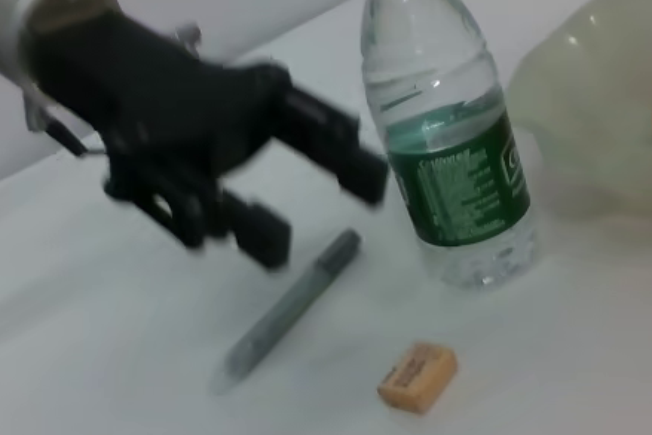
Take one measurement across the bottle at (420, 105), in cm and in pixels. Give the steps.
Real size ≈ 5.7 cm
Endpoints: (375, 121), (497, 80)
Size in the image = √((497 - 375)² + (121 - 80)²) = 129 px
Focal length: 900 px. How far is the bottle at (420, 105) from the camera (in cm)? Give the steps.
Depth = focal length · real size / size in the image = 900 · 5.7 / 129 = 39.8 cm
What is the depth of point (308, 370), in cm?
44.8
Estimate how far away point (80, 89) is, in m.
0.373
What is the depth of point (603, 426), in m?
0.353
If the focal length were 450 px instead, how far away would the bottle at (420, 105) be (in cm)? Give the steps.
Depth = focal length · real size / size in the image = 450 · 5.7 / 129 = 19.9 cm
